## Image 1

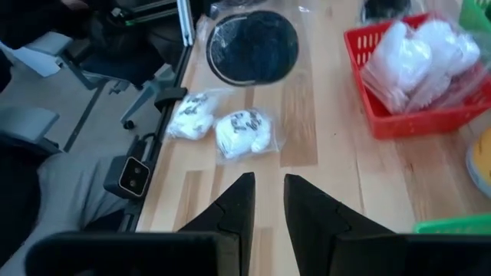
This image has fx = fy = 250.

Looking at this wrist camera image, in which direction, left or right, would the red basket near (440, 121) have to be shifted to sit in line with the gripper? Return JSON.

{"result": "left"}

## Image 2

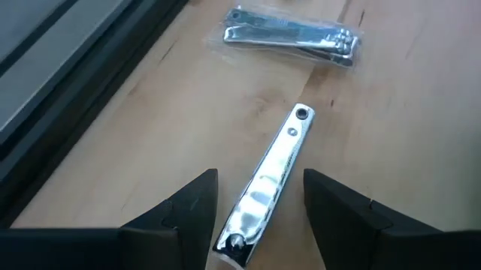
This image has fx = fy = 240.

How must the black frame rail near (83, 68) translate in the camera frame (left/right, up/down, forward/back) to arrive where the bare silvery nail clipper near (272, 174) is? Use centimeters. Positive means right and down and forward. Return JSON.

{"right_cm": 9.4, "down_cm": 5.1, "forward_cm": -1.4}

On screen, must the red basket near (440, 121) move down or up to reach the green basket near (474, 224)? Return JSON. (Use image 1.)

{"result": "down"}

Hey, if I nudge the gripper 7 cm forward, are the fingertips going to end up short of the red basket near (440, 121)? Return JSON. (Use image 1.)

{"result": true}

